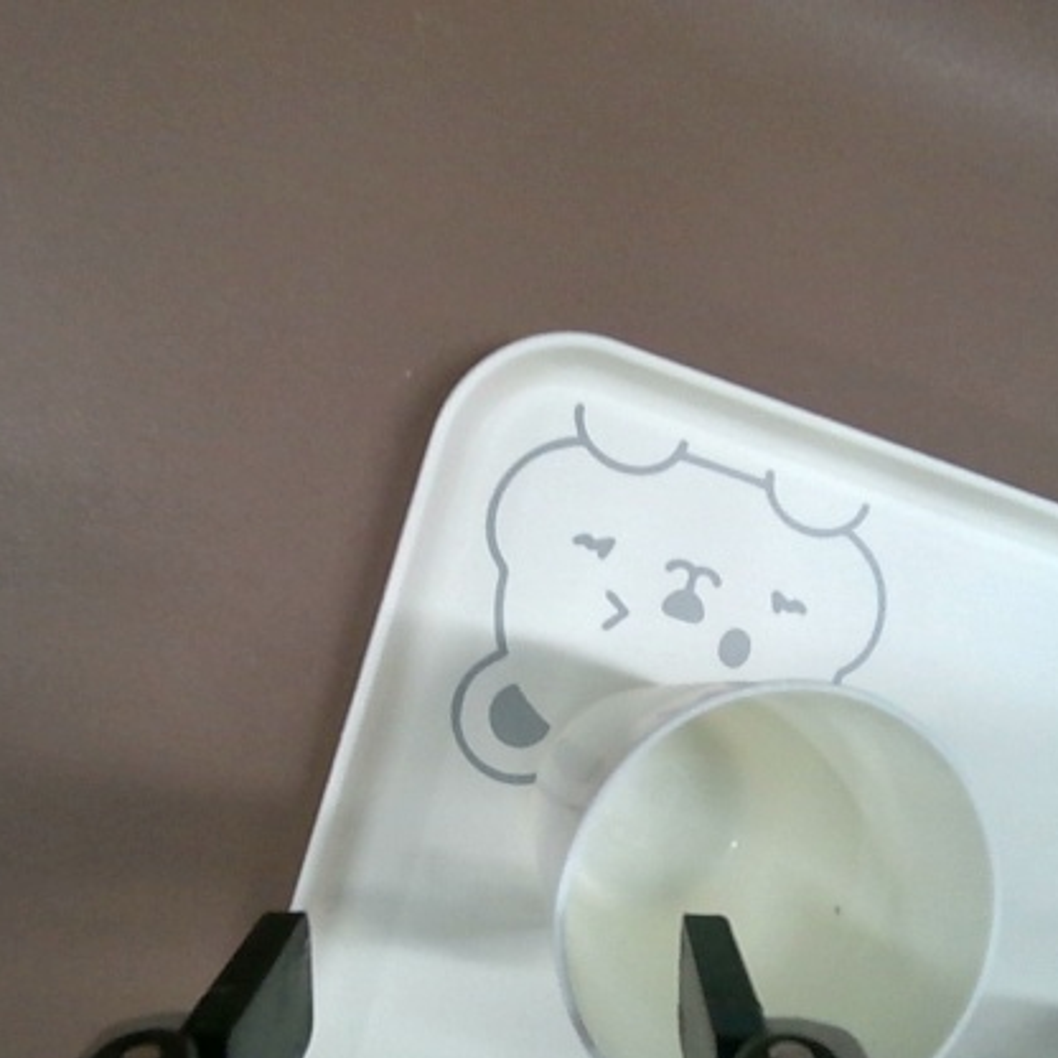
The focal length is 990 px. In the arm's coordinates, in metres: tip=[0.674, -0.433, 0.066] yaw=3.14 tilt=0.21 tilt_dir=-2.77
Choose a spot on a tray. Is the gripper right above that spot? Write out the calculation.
Tray: pixel (629, 520)
Where the gripper would land: (456, 888)
Error right in the image ≈ 0.042 m
Error up in the image ≈ 0.085 m
Image right, in the arm's axes = (cos(yaw), sin(yaw)) = (cos(3.14), sin(3.14)) = (-1.000, 0.002)
Image up, in the arm's axes = (-sin(yaw), cos(yaw)) = (-0.002, -1.000)
Move = error right × image right + error up × image up = 0.042 × (-1.000, 0.002) + 0.085 × (-0.002, -1.000) = (-0.042, -0.085) m
Goal = tip + move = (0.674, -0.433) + (-0.042, -0.085) = (0.632, -0.518) m
Length of the move = √((-0.042)² + (-0.085)²) = 0.095 m
Lined up (within 0.02 m)? 0.095 ≥ 0.02, so no
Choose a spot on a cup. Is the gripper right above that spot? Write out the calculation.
Cup: pixel (792, 812)
Where the gripper would land: (456, 888)
Error right in the image ≈ 0.074 m
Error up in the image ≈ 0.017 m
Image right, in the arm's axes = (cos(yaw), sin(yaw)) = (cos(3.14), sin(3.14)) = (-1.000, 0.002)
Image up, in the arm's axes = (-sin(yaw), cos(yaw)) = (-0.002, -1.000)
Move = error right × image right + error up × image up = 0.074 × (-1.000, 0.002) + 0.017 × (-0.002, -1.000) = (-0.074, -0.017) m
Goal = tip + move = (0.674, -0.433) + (-0.074, -0.017) = (0.600, -0.450) m
Length of the move = √((-0.074)² + (-0.017)²) = 0.076 m
Lined up (within 0.02 m)? 0.076 ≥ 0.02, so no
